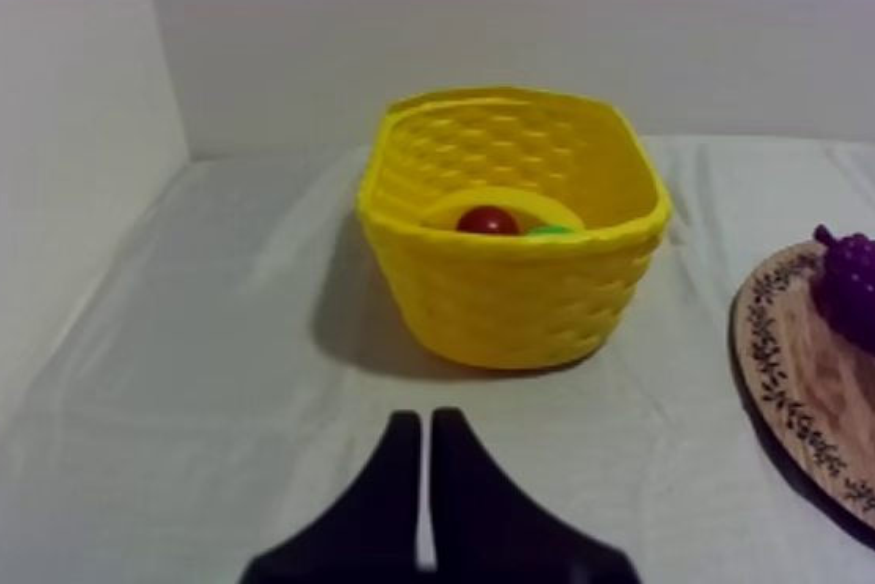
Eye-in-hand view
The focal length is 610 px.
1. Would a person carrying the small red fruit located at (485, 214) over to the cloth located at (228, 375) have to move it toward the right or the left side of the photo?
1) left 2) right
1) left
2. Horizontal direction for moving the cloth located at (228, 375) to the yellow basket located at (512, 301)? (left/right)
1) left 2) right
2) right
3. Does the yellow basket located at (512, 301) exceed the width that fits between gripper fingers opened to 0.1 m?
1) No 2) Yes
2) Yes
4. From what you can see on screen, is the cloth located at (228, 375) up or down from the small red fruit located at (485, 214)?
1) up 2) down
2) down
